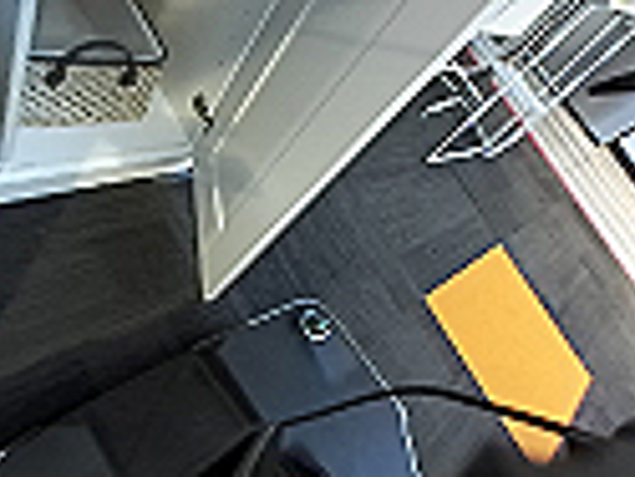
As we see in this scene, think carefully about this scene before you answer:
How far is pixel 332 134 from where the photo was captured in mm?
615

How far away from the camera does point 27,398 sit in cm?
73.0

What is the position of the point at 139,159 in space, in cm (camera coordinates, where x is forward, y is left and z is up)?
(100.0, 38.2, 16.9)

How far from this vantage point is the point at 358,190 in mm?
1519

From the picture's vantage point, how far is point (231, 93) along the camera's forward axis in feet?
3.100

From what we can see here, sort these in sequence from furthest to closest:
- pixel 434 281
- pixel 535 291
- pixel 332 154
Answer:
pixel 535 291, pixel 434 281, pixel 332 154

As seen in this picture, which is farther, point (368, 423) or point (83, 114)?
point (83, 114)

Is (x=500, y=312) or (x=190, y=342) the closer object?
(x=190, y=342)

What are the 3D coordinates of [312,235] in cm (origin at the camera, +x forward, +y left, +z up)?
(128.7, 1.4, 0.7)

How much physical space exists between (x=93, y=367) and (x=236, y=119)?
52.8 cm

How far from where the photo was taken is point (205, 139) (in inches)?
40.69

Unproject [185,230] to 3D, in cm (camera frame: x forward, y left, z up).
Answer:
(105.9, 30.2, 1.7)

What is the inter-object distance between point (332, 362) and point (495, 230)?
4.558 feet

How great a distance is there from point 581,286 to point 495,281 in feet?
2.355

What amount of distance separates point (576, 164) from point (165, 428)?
3134 millimetres

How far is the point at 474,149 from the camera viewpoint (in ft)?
7.224

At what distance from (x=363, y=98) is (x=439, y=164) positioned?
1.440 metres

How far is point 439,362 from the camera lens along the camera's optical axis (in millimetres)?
1316

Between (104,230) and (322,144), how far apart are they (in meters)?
0.553

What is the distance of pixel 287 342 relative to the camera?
0.739 m

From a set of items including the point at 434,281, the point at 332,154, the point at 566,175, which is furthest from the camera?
the point at 566,175

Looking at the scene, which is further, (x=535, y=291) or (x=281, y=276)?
(x=535, y=291)

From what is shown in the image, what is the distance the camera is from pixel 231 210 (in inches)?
34.29
